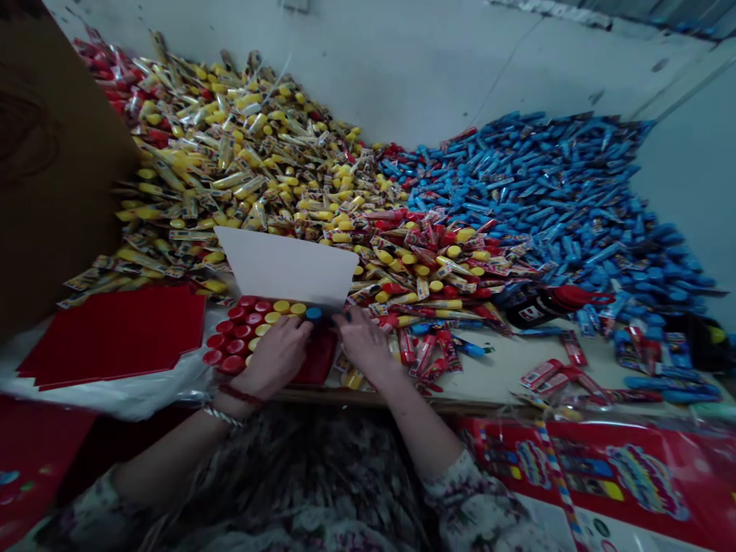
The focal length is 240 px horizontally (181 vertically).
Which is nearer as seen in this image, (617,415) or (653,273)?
(617,415)

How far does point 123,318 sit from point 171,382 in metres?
0.22

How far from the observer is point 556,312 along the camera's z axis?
495 mm

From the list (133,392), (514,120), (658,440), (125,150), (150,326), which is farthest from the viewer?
(514,120)

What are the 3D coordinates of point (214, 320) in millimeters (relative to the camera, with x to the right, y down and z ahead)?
(-317, 122, 487)

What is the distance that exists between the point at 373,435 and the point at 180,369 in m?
0.37

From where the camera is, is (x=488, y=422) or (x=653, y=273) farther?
(x=653, y=273)

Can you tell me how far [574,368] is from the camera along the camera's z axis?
51.2 centimetres

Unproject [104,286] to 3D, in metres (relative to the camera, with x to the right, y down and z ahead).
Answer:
(-0.518, 0.027, 0.459)

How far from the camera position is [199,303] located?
45.2 centimetres

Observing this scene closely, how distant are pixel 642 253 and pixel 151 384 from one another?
1.27 m

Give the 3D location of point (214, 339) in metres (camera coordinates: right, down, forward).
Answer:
(-0.232, 0.127, 0.356)

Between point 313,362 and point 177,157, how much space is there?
0.74 m

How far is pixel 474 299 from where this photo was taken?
571mm

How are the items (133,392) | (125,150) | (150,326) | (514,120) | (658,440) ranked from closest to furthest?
(658,440), (133,392), (150,326), (125,150), (514,120)

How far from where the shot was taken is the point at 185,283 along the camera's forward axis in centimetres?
49.5

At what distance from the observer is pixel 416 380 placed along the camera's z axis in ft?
1.44

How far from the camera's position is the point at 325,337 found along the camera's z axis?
0.44m

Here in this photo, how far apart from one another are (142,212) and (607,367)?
3.740 feet

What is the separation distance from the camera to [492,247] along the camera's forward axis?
2.182 ft

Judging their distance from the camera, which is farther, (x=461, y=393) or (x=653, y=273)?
(x=653, y=273)

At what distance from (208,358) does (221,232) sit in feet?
0.76

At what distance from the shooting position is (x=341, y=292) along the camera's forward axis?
1.199 feet
